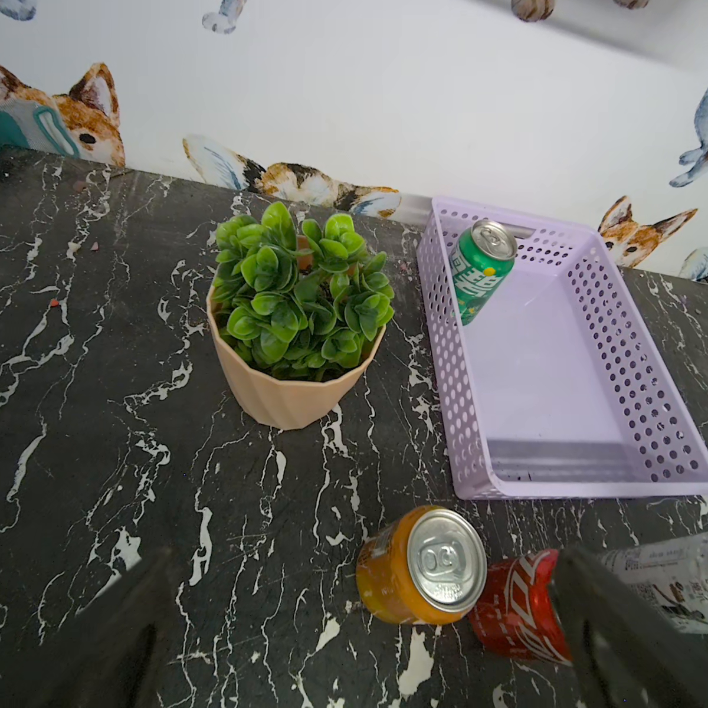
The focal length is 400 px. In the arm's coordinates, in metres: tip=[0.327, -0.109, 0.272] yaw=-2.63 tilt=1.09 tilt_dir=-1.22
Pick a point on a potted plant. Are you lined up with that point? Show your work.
Potted plant: at (301, 291)
Spot straight below the gripper: (275, 613)
Offset right in the picture ≈ -0.017 m, after correcting for the viewing angle (in raw pixels, the point is right of the landing spot)
Offset up in the picture ≈ 0.172 m
Picture right, in the arm's axes = (cos(yaw), sin(yaw)) = (cos(-2.63), sin(-2.63)) = (-0.872, -0.490)
Picture up, in the arm's axes = (-sin(yaw), cos(yaw)) = (0.490, -0.872)
Move = offset right * picture right + offset up * picture up = -0.017 * (-0.872, -0.490) + 0.172 * (0.490, -0.872) = (0.099, -0.142) m
Target = tip + move = (0.327, -0.109) + (0.099, -0.142) = (0.426, -0.251) m
Distance to move = sqrt(0.099^2 + (-0.142)^2) = 0.173 m
Lined up (within 0.02 m)? 0.173 >= 0.02, so no
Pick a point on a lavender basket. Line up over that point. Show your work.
Lavender basket: at (565, 414)
Spot straight below the gripper: (275, 613)
Offset right in the picture ≈ 0.319 m
Offset up in the picture ≈ 0.191 m
Picture right, in the arm's axes = (cos(yaw), sin(yaw)) = (cos(-2.63), sin(-2.63)) = (-0.872, -0.490)
Picture up, in the arm's axes = (-sin(yaw), cos(yaw)) = (0.490, -0.872)
Move = offset right * picture right + offset up * picture up = 0.319 * (-0.872, -0.490) + 0.191 * (0.490, -0.872) = (-0.185, -0.323) m
Target = tip + move = (0.327, -0.109) + (-0.185, -0.323) = (0.142, -0.432) m
Distance to move = sqrt((-0.185)^2 + (-0.323)^2) = 0.372 m
Lined up already (within 0.02 m)? 0.372 >= 0.02, so no
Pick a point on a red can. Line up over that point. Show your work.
Red can: at (514, 618)
Spot straight below the gripper: (275, 613)
Offset right in the picture ≈ 0.159 m
Offset up in the picture ≈ -0.005 m
Picture right, in the arm's axes = (cos(yaw), sin(yaw)) = (cos(-2.63), sin(-2.63)) = (-0.872, -0.490)
Picture up, in the arm's axes = (-sin(yaw), cos(yaw)) = (0.490, -0.872)
Move = offset right * picture right + offset up * picture up = 0.159 * (-0.872, -0.490) + (-0.005) * (0.490, -0.872) = (-0.141, -0.074) m
Target = tip + move = (0.327, -0.109) + (-0.141, -0.074) = (0.186, -0.183) m
Distance to move = sqrt((-0.141)^2 + (-0.074)^2) = 0.159 m
Lined up already (within 0.02 m)? 0.159 >= 0.02, so no
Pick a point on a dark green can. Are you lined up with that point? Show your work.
Dark green can: at (482, 256)
Spot straight below the gripper: (275, 613)
Offset right in the picture ≈ 0.168 m
Offset up in the picture ≈ 0.293 m
Picture right, in the arm's axes = (cos(yaw), sin(yaw)) = (cos(-2.63), sin(-2.63)) = (-0.872, -0.490)
Picture up, in the arm's axes = (-sin(yaw), cos(yaw)) = (0.490, -0.872)
Move = offset right * picture right + offset up * picture up = 0.168 * (-0.872, -0.490) + 0.293 * (0.490, -0.872) = (-0.003, -0.338) m
Target = tip + move = (0.327, -0.109) + (-0.003, -0.338) = (0.324, -0.447) m
Distance to move = sqrt((-0.003)^2 + (-0.338)^2) = 0.338 m
Lined up (within 0.02 m)? 0.338 >= 0.02, so no
